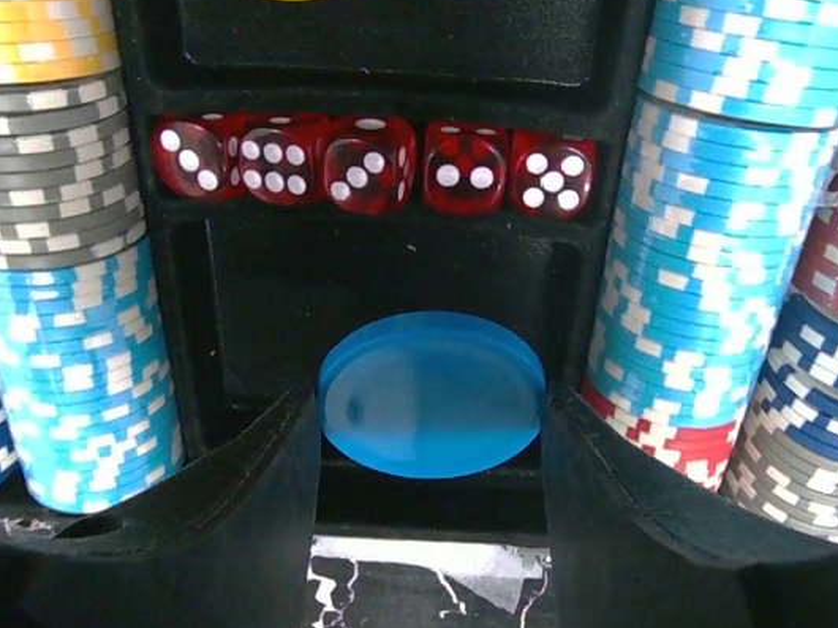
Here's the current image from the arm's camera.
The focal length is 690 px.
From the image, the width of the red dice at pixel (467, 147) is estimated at 17 mm.
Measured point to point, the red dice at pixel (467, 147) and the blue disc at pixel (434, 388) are 50 mm apart.
